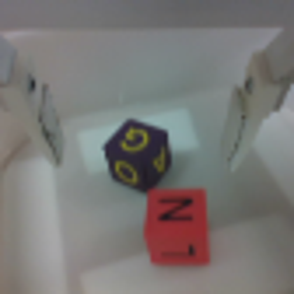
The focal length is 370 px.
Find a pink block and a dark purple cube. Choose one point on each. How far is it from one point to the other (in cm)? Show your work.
Pink block: pixel (176, 222), depth ≈ 19.4 cm
Dark purple cube: pixel (138, 152), depth ≈ 23.2 cm
Gap in the image plane ≈ 4.2 cm
Depth gap = 23.2 − 19.4 = 3.8 cm
Total distance = √(gap in the image plane² + depth gap²) = √(4.2² + 3.8²) = 5.7 cm
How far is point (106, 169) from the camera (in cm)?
27.2
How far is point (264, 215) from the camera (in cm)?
23.2
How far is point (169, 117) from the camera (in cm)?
30.2
